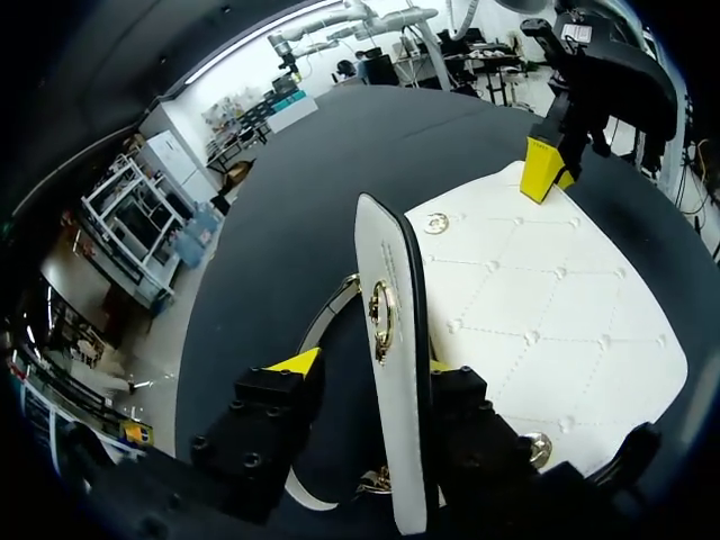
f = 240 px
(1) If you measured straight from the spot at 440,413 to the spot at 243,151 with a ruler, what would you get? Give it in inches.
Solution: Around 225.2 inches.
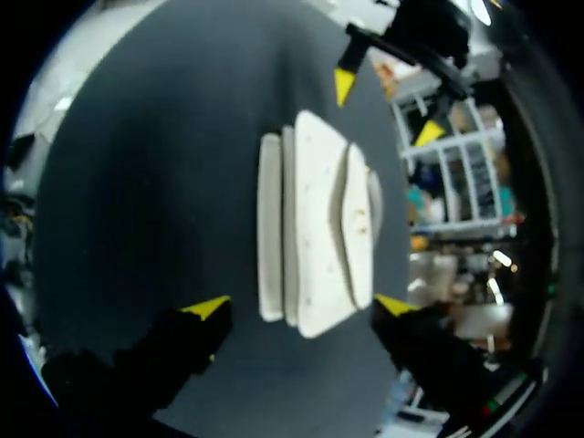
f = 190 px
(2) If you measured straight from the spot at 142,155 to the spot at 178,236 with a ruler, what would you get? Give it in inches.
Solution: Around 3.1 inches.
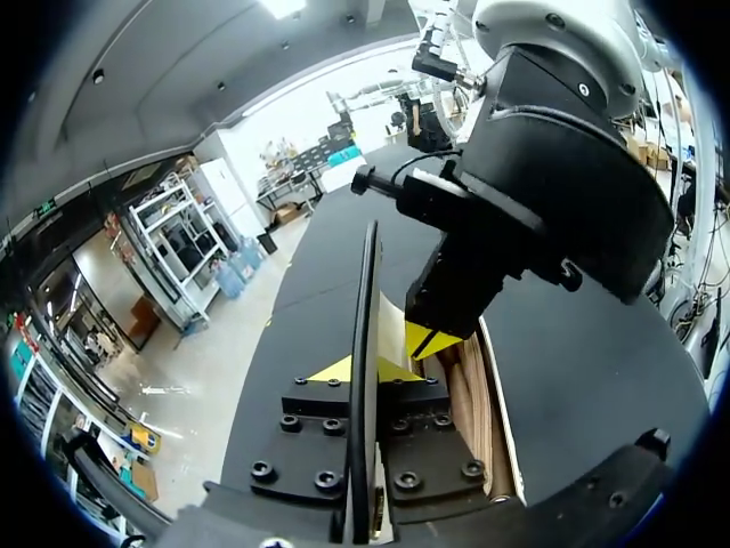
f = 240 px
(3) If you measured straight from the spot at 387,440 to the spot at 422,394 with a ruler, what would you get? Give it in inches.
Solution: Around 0.9 inches.
